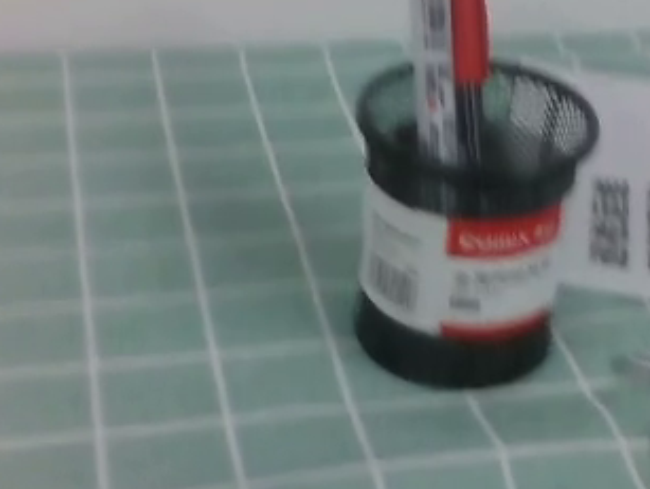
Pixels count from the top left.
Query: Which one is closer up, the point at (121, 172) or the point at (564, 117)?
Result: The point at (564, 117) is closer.
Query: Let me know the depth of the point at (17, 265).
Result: Its depth is about 0.577 meters.
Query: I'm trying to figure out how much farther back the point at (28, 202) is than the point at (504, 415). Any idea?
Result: The point at (28, 202) is farther by 0.119 meters.
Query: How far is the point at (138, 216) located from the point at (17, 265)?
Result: I'd say 0.065 meters.
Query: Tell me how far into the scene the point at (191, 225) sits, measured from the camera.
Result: Somewhere near 0.612 meters.
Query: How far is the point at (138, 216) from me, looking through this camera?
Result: Depth: 0.615 meters.
